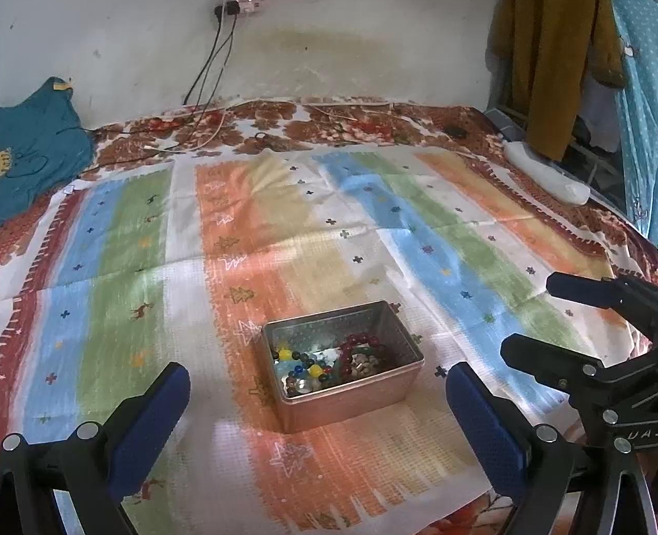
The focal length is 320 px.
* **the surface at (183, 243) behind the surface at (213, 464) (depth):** 25.4cm
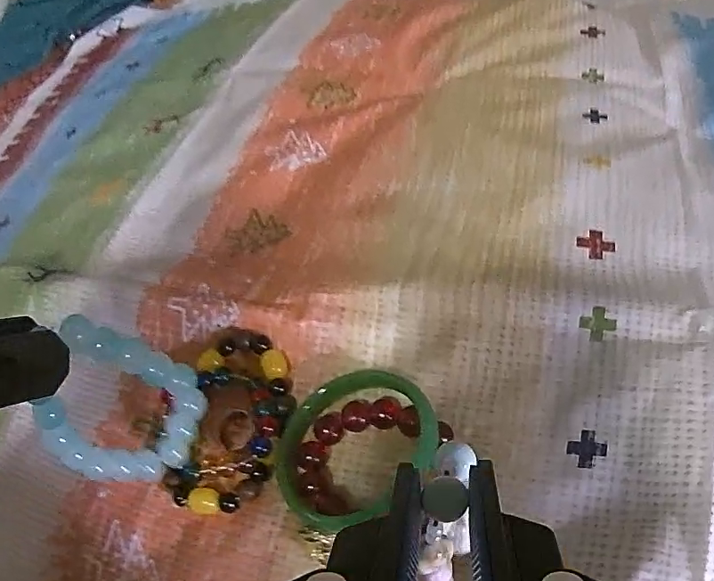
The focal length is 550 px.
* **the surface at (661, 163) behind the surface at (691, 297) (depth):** 6.1cm
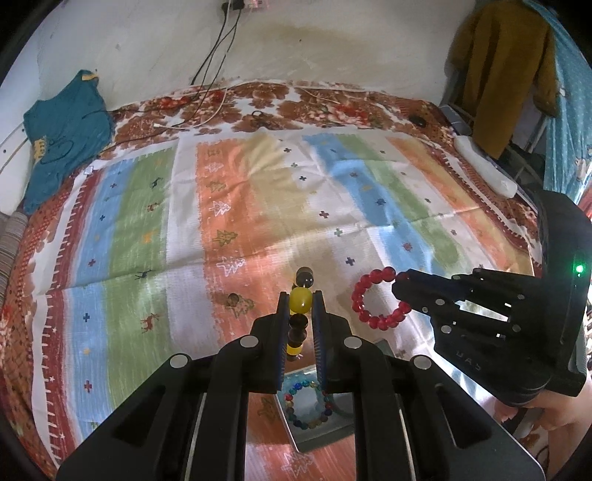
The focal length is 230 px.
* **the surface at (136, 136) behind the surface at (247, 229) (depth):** 14.6cm
